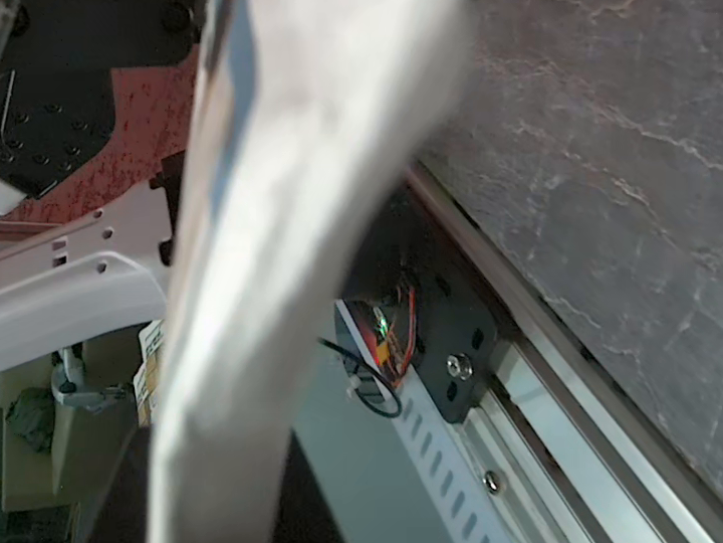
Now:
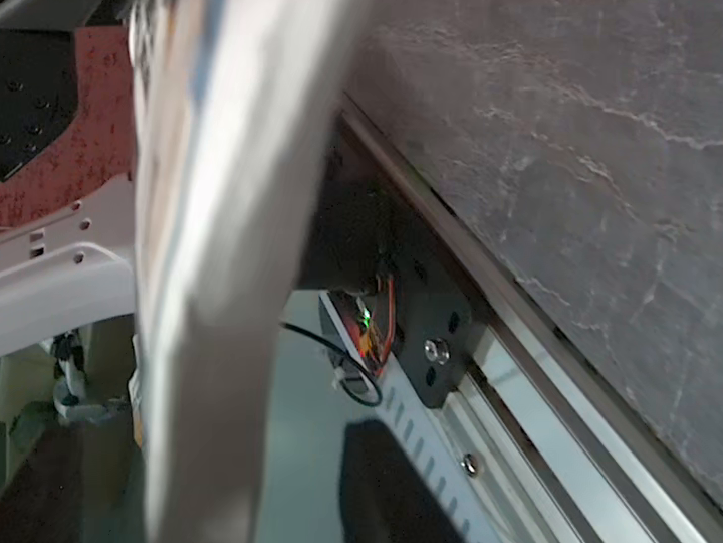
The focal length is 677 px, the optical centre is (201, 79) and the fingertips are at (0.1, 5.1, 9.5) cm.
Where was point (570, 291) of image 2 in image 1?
[601, 313]
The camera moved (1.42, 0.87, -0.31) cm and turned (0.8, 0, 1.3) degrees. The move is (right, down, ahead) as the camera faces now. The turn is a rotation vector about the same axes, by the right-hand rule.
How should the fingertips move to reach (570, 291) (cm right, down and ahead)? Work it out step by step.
Match in image 1: (601, 313)
Lens distortion: small
Without the rotation = (601, 313) rotated by (-0.8, 0, -1.3) degrees = (608, 314)
Disparity in x = 608 - 570 = 38 px
Pixels from centre = 608 - 201 = 407 px
Depth = (focal length * move right - pixels from centre * move ahead) / disparity = (677 * 1.42 - 407 * (-0.31)) / 38 = (961.34 - (-126.17)) / 38 = 1087.51 / 38 = 28.6 cm
Right of the camera: about 15.6 cm
Down from the camera: about 8.4 cm
Offset = (right, down, depth) - fingertips = (15.6, 8.4, 28.6) - (0.1, 5.1, 9.5) = (15.5, 3.3, 19.1) cm
Between the fingers? no
